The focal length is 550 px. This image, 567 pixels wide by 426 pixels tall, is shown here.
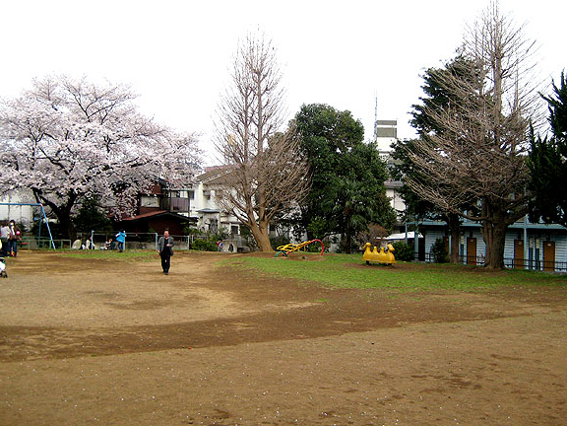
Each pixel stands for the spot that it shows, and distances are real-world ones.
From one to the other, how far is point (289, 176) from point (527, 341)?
972 inches

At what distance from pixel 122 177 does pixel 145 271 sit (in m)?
18.5

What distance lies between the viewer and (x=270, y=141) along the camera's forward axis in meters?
33.2

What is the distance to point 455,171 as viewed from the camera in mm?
24222

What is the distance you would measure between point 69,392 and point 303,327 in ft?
17.7

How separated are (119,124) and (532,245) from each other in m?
28.7

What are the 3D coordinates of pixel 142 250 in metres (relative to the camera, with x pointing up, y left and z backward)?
(-2.38, 8.86, -34.75)

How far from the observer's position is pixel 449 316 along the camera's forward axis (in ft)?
40.6

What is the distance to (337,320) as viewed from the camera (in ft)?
38.7

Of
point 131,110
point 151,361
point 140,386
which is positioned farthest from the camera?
point 131,110

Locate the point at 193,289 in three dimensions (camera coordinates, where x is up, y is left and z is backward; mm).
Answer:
(-2350, 2767, -16971)

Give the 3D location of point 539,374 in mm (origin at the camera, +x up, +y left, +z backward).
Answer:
(-2232, -3555, -7466)

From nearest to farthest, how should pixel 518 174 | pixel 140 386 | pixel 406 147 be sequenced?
pixel 140 386
pixel 518 174
pixel 406 147

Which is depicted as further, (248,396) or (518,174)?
(518,174)

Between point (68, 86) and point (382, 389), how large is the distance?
119 ft

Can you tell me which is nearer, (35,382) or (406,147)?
(35,382)

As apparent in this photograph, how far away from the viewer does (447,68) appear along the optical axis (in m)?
30.2

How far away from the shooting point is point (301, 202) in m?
42.7

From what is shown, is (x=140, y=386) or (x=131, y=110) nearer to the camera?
(x=140, y=386)

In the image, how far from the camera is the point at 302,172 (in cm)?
3635

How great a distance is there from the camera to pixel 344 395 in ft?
21.5

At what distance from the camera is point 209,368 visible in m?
7.70

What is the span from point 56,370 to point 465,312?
9212mm
